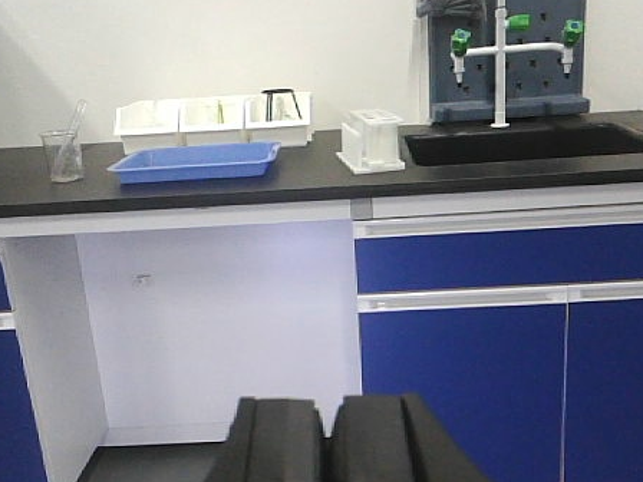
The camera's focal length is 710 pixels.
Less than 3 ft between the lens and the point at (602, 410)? no
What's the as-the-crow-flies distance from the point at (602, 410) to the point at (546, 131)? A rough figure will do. about 2 ft
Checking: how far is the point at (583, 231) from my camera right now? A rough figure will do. about 4 ft
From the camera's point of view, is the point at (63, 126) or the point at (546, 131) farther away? the point at (63, 126)
